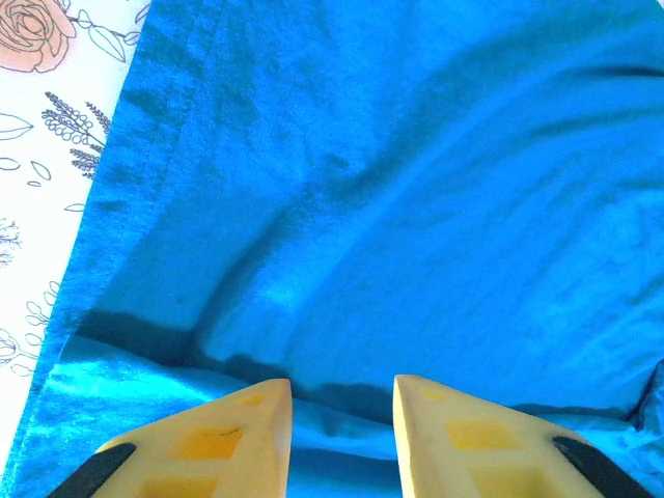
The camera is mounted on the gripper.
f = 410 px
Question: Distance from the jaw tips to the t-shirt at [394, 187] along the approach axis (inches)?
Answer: 4.0 in

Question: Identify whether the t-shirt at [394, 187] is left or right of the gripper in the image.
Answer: Right

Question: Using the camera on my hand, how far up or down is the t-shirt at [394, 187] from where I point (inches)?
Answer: Up 0.7 in

